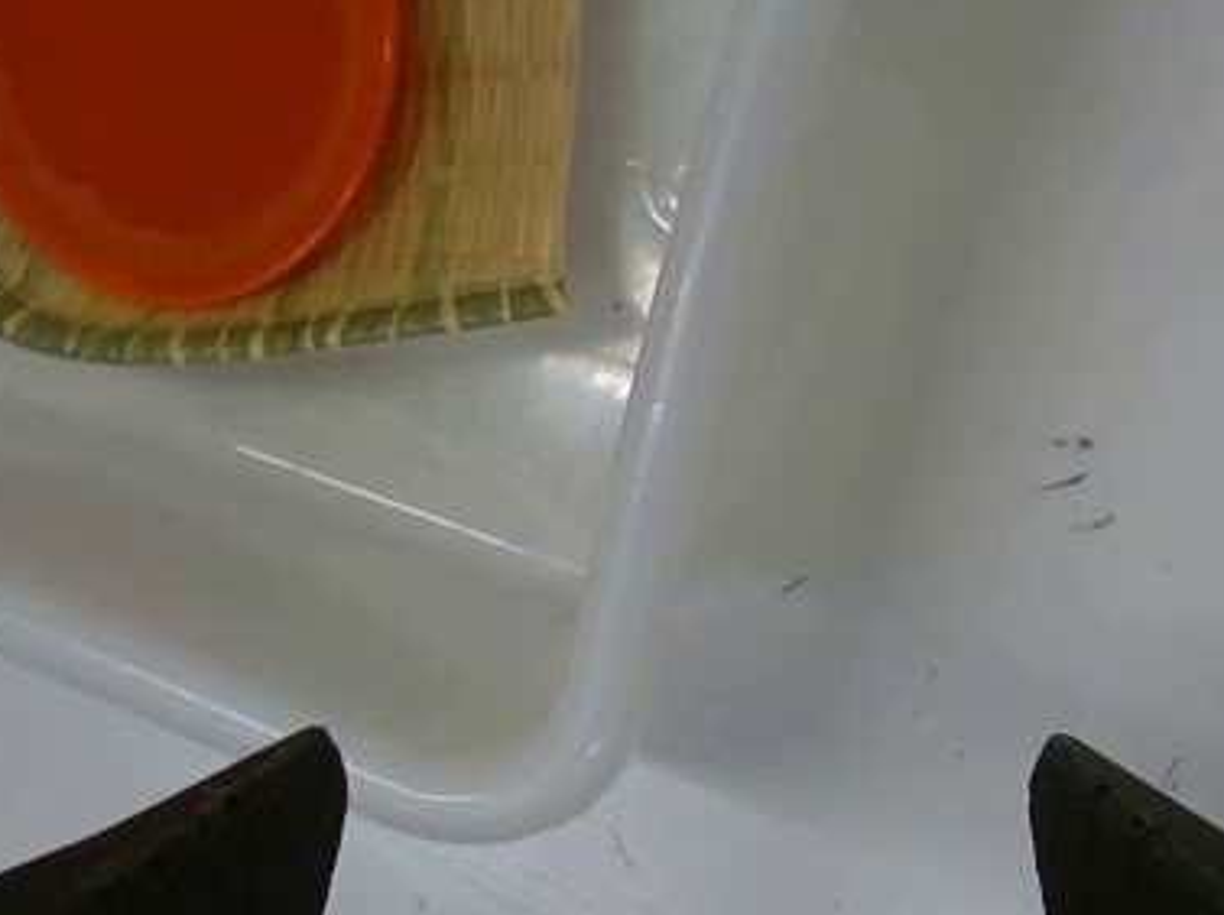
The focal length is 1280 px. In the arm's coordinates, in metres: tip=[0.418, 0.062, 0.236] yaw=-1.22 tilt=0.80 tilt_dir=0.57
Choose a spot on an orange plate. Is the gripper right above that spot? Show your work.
Orange plate: at (170, 40)
Where the gripper would land: (891, 595)
Gap right in the image ~ -0.201 m
Gap up in the image ~ 0.158 m
Image right, in the arm's axes = (cos(yaw), sin(yaw)) = (cos(-1.22), sin(-1.22)) = (0.344, -0.939)
Image up, in the arm's axes = (-sin(yaw), cos(yaw)) = (0.939, 0.344)
Move = gap right * image right + gap up * image up = -0.201 * (0.344, -0.939) + 0.158 * (0.939, 0.344) = (0.079, 0.243) m
Target = tip + move = (0.418, 0.062) + (0.079, 0.243) = (0.497, 0.305) m
Distance to move = sqrt(0.079**2 + 0.243**2) = 0.256 m
Lined up (within 0.02 m)? 0.256 >= 0.02, so no
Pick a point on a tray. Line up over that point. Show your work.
Tray: at (475, 124)
Where the gripper would land: (891, 595)
Gap right in the image ~ -0.110 m
Gap up in the image ~ 0.129 m
Image right, in the arm's axes = (cos(yaw), sin(yaw)) = (cos(-1.22), sin(-1.22)) = (0.344, -0.939)
Image up, in the arm's axes = (-sin(yaw), cos(yaw)) = (0.939, 0.344)
Move = gap right * image right + gap up * image up = -0.110 * (0.344, -0.939) + 0.129 * (0.939, 0.344) = (0.083, 0.148) m
Target = tip + move = (0.418, 0.062) + (0.083, 0.148) = (0.501, 0.210) m
Distance to move = sqrt(0.083**2 + 0.148**2) = 0.170 m
Lined up to begin with (within 0.02 m)? 0.170 >= 0.02, so no
